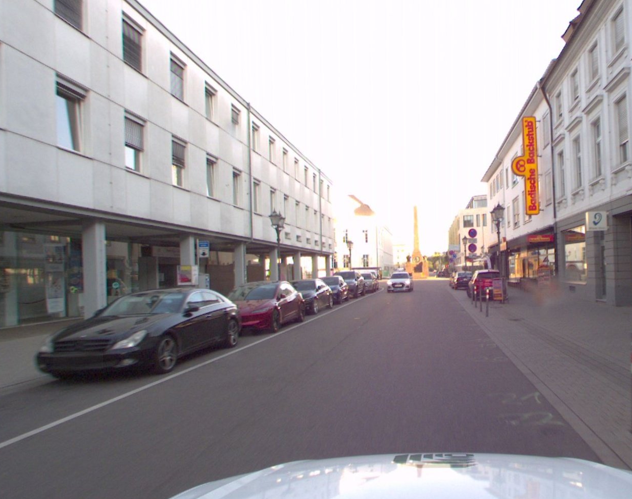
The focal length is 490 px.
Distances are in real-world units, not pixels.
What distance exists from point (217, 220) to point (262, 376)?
19.3 meters

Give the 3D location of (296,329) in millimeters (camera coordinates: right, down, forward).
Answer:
(-464, 2312, 14939)

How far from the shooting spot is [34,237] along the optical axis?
22575mm

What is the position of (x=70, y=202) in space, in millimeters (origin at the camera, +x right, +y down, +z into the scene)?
(-6879, -1328, 16521)

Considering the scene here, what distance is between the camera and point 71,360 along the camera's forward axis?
8206mm

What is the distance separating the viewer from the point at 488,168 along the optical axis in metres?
45.9

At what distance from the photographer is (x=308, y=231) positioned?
146ft

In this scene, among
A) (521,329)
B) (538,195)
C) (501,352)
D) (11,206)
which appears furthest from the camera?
(538,195)

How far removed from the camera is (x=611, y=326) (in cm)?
1111

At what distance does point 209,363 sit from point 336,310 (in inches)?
479

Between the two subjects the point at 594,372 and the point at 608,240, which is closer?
the point at 594,372

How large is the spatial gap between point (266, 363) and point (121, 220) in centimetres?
1193

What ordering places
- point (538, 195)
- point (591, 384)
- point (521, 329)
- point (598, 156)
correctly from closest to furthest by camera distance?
point (591, 384) < point (521, 329) < point (598, 156) < point (538, 195)

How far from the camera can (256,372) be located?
8.10m

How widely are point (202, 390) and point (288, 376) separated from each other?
45.8 inches

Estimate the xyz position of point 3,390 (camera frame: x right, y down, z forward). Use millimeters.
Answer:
(-4580, 2150, 8734)

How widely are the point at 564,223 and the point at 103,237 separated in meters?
19.4

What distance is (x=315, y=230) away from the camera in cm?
4841

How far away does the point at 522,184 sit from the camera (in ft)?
108

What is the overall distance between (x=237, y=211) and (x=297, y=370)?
2158cm

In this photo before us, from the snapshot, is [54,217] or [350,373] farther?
[54,217]

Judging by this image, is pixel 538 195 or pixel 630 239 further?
pixel 538 195

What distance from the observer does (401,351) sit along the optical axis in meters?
9.28
